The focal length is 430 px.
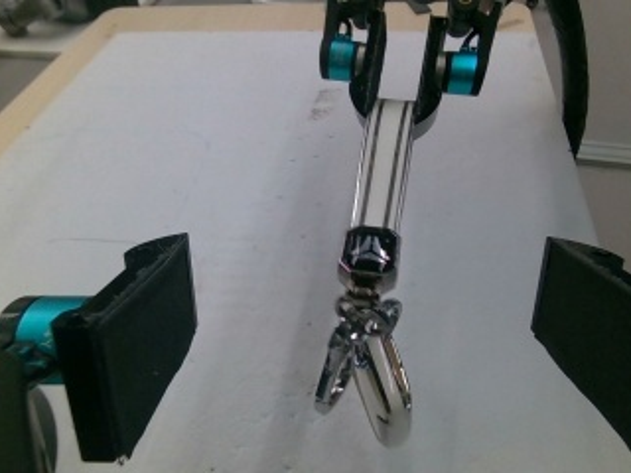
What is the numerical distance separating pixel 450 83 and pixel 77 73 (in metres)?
0.477

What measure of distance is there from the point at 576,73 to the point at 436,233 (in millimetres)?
154

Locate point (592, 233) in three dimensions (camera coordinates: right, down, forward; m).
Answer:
(0.188, -0.002, 0.286)

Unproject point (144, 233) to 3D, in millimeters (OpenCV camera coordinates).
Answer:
(-129, -2, 323)

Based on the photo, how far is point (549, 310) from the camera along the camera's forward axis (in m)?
0.093

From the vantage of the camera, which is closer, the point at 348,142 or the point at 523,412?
the point at 523,412

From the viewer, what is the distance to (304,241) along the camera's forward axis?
0.304 metres

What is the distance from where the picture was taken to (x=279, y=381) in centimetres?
24.2

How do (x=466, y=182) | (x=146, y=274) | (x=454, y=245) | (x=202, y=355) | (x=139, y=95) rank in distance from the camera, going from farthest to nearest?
(x=139, y=95), (x=466, y=182), (x=454, y=245), (x=202, y=355), (x=146, y=274)

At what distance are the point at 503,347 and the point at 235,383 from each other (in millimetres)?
154

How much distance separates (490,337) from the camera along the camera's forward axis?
0.807 ft

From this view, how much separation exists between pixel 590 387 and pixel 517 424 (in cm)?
16.0

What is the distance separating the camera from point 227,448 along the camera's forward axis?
22.2cm

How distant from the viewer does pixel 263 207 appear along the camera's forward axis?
0.328 meters

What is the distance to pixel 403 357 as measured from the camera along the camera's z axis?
24.3 cm

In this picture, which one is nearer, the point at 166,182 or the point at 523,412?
the point at 523,412

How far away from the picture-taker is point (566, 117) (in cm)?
33.2

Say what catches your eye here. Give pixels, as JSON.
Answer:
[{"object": "metal clip", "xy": [367, 381]}]
